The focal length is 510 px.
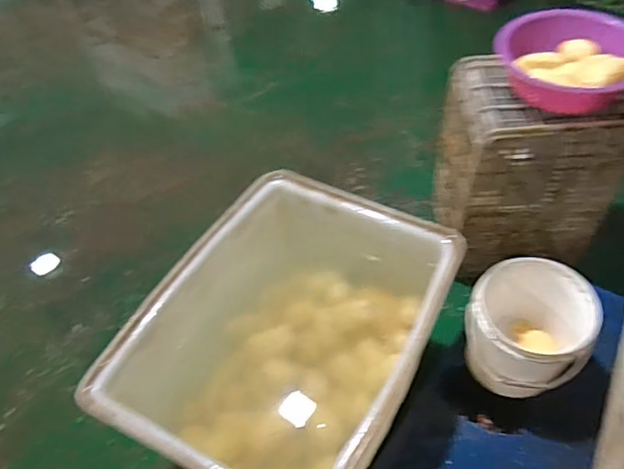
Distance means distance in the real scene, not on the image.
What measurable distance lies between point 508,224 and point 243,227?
0.784m

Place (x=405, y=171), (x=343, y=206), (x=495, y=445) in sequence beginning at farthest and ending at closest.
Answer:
1. (x=405, y=171)
2. (x=343, y=206)
3. (x=495, y=445)

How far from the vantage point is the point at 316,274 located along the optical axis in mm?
1456

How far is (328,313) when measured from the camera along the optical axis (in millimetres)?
1471

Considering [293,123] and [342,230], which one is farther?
[293,123]

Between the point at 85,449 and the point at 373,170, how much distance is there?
1.755 m

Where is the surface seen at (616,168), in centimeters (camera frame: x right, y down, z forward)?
(84.4, -17.9, 140.5)

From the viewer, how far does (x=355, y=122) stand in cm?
259.5

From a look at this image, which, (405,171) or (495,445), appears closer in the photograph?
(495,445)

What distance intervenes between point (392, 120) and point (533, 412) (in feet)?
5.373

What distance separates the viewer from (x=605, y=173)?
1416mm

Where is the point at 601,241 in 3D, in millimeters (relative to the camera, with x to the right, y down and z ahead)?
(1159, 31, 2003)

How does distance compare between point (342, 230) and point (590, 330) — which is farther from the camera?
point (342, 230)

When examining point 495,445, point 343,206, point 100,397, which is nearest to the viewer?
point 100,397

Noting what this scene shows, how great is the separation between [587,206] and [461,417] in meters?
0.720

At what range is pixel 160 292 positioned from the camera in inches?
48.57

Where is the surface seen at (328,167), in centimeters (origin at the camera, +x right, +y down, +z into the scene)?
(9.1, -33.2, 266.2)

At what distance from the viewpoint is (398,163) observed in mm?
2530

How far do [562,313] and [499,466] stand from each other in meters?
0.405

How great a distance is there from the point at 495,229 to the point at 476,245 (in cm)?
7.4

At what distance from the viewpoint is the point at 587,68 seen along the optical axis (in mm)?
1249

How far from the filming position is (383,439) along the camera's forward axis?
122.9 centimetres

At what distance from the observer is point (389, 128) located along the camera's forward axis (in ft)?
8.322
